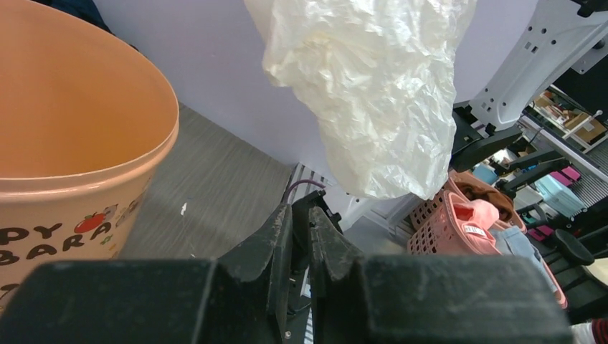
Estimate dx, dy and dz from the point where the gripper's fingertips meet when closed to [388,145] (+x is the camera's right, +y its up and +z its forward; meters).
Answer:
(0.071, 0.041, 0.104)

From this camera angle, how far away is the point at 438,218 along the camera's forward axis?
691mm

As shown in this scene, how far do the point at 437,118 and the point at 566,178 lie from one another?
16.114 feet

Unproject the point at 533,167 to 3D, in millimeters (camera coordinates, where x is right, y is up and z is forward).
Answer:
(881, 26, 1173)

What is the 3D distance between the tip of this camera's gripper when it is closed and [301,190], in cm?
59.1

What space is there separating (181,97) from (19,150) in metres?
0.42

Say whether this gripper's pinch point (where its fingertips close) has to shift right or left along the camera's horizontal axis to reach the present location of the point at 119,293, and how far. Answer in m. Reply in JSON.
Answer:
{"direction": "left", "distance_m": 0.017}

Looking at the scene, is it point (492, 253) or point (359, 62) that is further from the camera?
point (492, 253)

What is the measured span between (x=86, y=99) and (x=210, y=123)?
15.30 inches

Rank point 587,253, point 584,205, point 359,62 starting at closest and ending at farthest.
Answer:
point 359,62
point 587,253
point 584,205

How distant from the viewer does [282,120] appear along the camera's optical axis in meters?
0.75

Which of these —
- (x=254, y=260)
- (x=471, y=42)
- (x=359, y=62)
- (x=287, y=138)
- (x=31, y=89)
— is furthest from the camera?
(x=287, y=138)

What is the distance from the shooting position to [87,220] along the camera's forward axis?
0.23 meters

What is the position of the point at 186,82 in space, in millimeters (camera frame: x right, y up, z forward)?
(-283, 221, 740)

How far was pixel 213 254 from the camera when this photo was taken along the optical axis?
1.622ft

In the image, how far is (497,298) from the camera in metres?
0.03

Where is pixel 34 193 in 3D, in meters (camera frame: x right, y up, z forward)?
(-0.161, -0.012, 0.182)

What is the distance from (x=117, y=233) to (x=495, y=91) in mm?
511

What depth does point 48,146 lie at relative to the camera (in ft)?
1.26

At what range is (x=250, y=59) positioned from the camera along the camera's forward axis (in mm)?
689

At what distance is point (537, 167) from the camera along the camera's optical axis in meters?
1.16

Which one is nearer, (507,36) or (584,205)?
(507,36)

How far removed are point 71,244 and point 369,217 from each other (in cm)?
67.6

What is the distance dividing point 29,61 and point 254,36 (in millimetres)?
429

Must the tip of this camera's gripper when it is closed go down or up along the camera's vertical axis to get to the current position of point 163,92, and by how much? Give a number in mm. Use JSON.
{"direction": "up", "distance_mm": 102}

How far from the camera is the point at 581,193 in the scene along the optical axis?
381.6cm

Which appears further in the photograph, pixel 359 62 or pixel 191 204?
pixel 191 204
